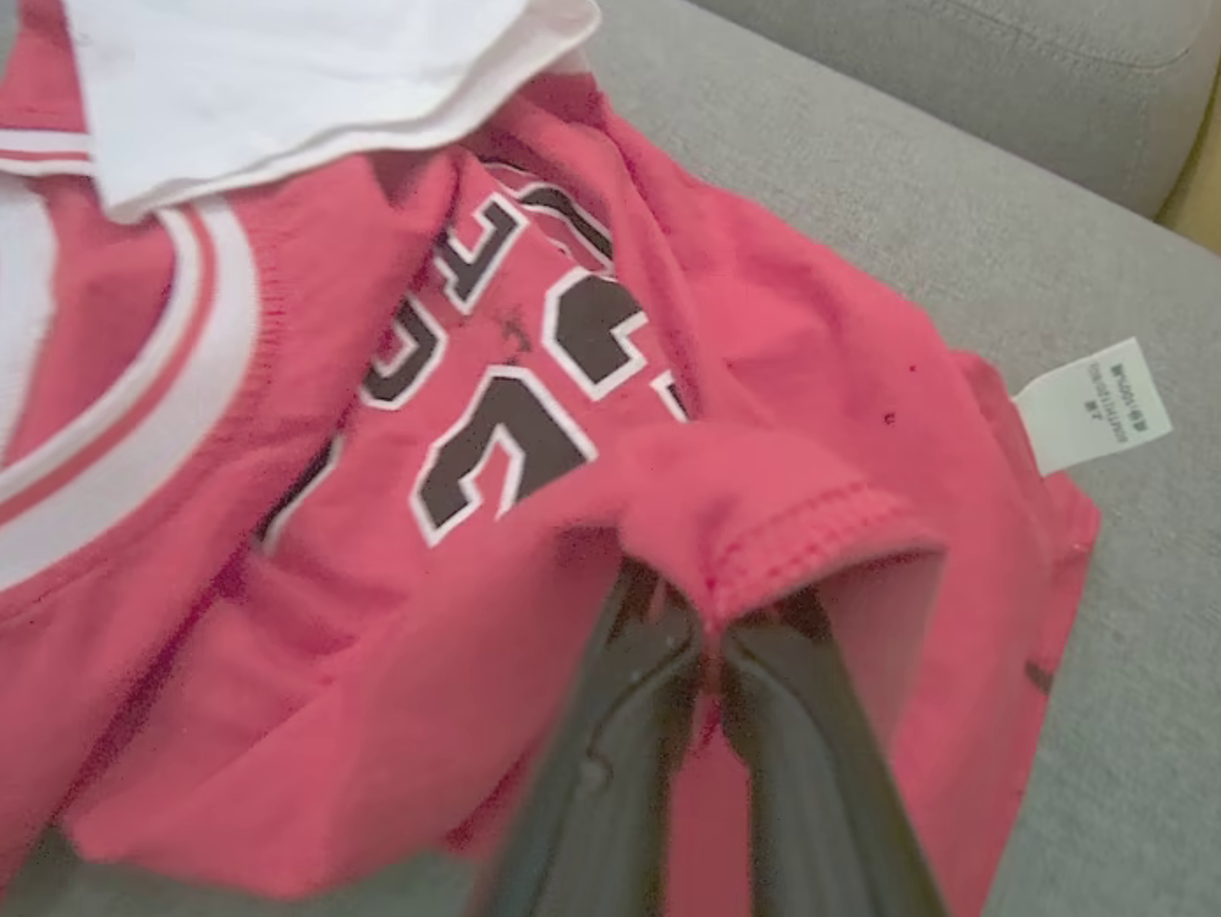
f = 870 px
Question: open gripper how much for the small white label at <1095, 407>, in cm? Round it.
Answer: About 3 centimetres.

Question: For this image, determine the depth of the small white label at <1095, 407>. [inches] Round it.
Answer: About 8 inches.

